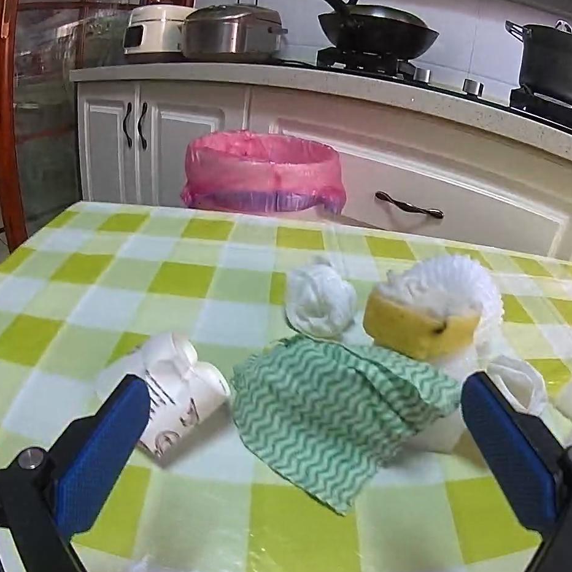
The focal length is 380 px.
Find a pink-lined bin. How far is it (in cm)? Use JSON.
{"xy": [264, 169], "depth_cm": 48.7}
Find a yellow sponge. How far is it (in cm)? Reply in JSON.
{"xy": [421, 326], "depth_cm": 19.2}
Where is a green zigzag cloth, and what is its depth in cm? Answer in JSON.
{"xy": [339, 409], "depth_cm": 18.7}
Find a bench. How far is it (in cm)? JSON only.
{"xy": [0, 310], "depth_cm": 26.3}
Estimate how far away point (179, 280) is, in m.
0.348
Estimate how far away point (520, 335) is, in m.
0.336
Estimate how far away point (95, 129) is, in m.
1.029
